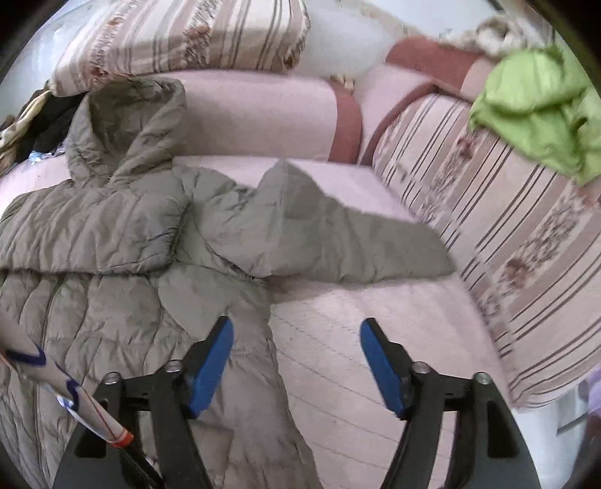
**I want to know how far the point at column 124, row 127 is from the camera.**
Measured from the camera, the point at column 124, row 127 is 33.5 cm away.

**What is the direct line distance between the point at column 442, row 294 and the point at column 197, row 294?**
The point at column 442, row 294 and the point at column 197, row 294 are 37.5 cm apart.

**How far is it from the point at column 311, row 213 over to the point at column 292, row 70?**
Going straight from the point at column 311, row 213 to the point at column 292, row 70 covers 50.2 cm.

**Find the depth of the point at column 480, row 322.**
Along the camera's viewing axis, the point at column 480, row 322 is 31.1 cm out.

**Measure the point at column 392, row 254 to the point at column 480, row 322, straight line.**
The estimated distance from the point at column 480, row 322 to the point at column 392, row 254 is 22.5 cm.

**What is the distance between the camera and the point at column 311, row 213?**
In camera coordinates, the point at column 311, row 213 has a depth of 29.7 cm.

